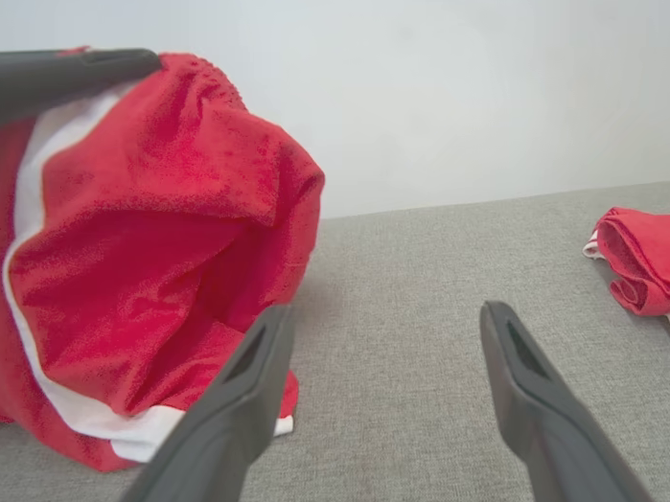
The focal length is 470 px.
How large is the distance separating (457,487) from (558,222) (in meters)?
0.235

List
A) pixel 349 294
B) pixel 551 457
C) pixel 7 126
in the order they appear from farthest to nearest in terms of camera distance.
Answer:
1. pixel 349 294
2. pixel 7 126
3. pixel 551 457

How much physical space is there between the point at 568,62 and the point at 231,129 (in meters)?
0.412

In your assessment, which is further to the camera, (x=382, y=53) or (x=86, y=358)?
(x=382, y=53)

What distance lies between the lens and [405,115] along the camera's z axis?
513 mm

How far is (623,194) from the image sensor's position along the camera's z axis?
14.85 inches

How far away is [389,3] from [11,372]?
0.433m

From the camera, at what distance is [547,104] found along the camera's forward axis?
0.485 meters

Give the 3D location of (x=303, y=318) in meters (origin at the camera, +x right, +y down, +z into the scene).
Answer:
(-0.018, 0.039, 0.278)

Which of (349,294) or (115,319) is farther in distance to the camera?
(349,294)

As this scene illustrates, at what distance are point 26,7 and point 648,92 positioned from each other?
0.647 m

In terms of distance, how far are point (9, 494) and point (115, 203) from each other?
13.8 cm

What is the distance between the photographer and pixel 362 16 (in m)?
0.474

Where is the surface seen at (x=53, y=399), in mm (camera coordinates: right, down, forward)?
(-112, 60, 202)

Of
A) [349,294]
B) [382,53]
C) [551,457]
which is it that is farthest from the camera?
[382,53]

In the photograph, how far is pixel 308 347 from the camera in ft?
0.831

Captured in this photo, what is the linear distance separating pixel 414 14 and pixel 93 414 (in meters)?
0.437

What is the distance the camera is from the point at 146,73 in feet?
0.690

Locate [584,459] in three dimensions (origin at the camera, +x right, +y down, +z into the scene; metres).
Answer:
(0.036, 0.030, 0.063)

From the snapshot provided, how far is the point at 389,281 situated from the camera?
29.7 centimetres

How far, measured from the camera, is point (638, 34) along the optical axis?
44.0 cm

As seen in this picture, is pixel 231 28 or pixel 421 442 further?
pixel 231 28

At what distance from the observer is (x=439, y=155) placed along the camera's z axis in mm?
528
